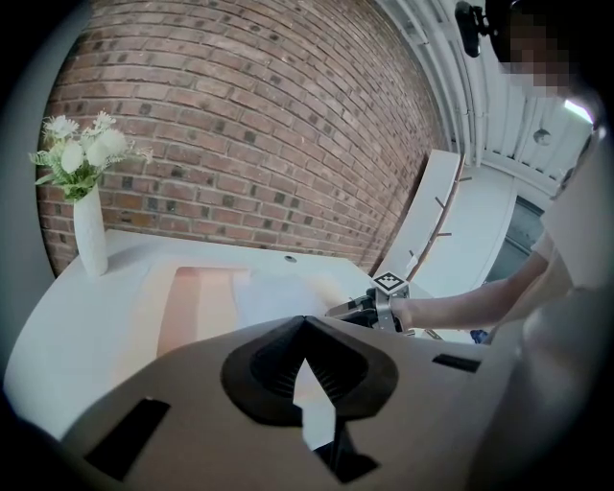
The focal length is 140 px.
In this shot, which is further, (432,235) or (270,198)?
(432,235)

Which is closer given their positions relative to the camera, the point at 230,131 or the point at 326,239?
the point at 230,131

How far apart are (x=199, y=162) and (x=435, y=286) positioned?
5.144ft

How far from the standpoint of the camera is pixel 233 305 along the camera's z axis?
29.4 cm

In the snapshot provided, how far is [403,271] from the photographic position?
1.081 m

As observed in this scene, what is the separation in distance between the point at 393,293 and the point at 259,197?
1.724 feet

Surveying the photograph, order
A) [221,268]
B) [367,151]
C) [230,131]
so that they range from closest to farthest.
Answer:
[221,268] → [230,131] → [367,151]

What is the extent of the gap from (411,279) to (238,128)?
1217 millimetres

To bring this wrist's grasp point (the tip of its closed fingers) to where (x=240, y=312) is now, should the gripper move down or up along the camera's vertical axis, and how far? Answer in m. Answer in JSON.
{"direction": "down", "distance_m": 0.094}

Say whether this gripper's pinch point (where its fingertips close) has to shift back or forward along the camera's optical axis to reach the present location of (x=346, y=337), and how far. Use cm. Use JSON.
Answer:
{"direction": "back", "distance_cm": 3.8}

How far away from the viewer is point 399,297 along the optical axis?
27.2cm

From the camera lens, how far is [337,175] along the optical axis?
652 millimetres

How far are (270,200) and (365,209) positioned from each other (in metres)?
0.617

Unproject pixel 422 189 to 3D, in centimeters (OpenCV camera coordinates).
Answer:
(101.6, -49.2, 102.7)

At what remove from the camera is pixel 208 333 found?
0.689ft

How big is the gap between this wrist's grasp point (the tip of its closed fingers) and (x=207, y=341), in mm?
79

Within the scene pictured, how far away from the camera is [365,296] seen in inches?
11.33

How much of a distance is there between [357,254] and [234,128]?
1049mm

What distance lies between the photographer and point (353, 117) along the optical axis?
53.7cm

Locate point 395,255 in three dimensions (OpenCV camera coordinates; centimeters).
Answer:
(79.8, 9.3, 118.0)

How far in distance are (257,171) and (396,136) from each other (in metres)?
0.926

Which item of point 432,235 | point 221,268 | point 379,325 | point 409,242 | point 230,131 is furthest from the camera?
point 409,242

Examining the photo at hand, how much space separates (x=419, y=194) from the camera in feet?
3.446

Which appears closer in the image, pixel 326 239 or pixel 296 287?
pixel 296 287

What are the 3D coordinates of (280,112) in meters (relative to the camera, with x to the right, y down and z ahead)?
(-0.093, -0.471, 0.403)

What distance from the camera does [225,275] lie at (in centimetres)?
34.5

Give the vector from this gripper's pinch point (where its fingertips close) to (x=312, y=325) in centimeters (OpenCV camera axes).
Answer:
(-0.4, 0.3, -1.7)
